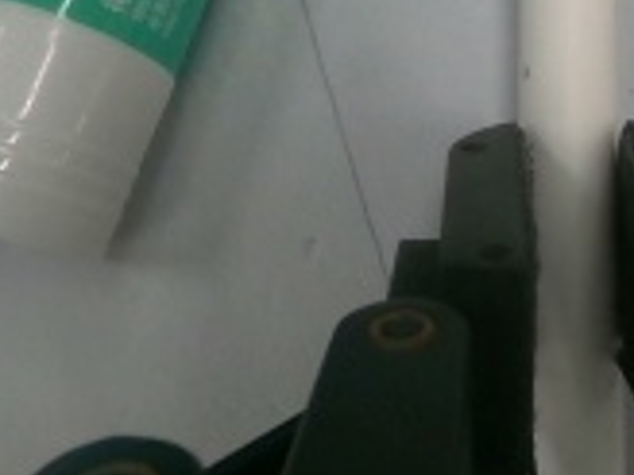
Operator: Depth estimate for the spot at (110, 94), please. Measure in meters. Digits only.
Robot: 0.104
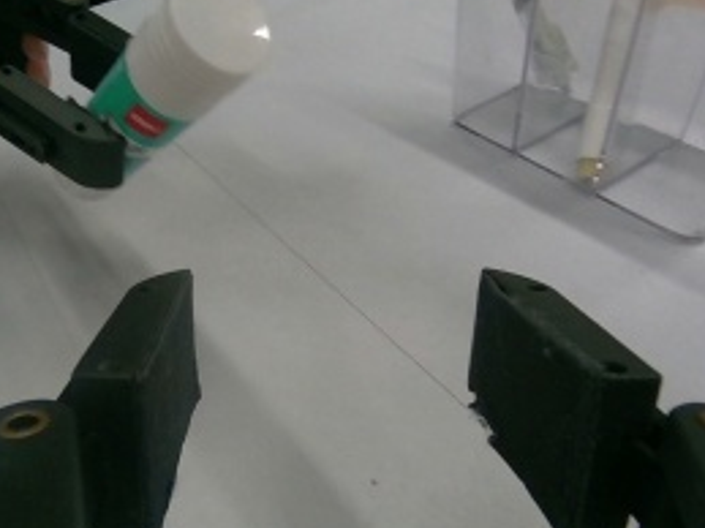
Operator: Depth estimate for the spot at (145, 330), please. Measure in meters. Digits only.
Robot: 0.078
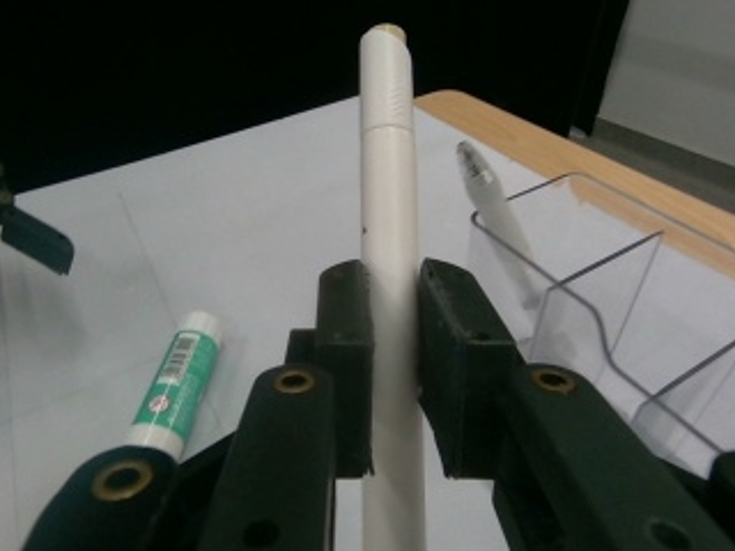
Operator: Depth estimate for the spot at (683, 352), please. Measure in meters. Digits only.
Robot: 0.207
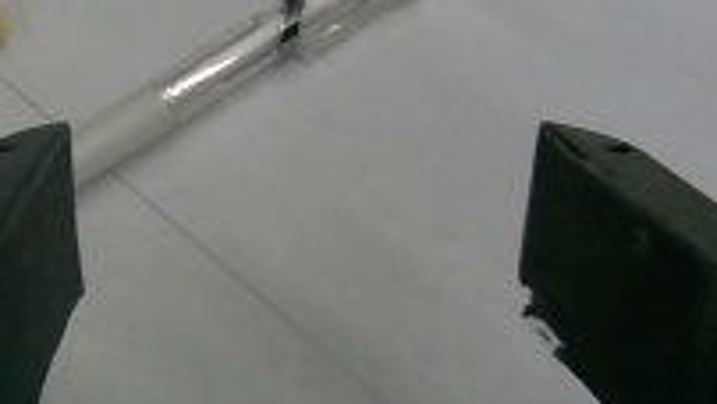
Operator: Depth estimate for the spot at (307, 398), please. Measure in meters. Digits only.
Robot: 0.156
